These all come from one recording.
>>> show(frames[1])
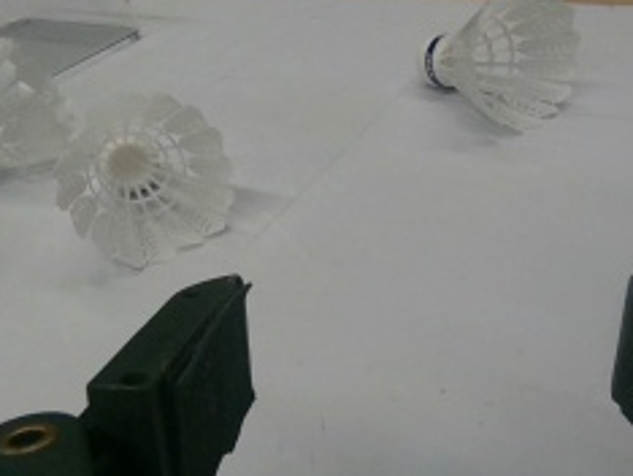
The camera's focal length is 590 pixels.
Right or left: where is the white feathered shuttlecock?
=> Left
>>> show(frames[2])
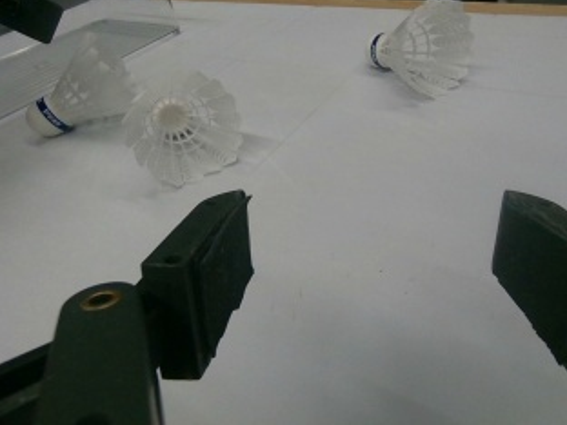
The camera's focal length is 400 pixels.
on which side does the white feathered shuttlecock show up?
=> Right
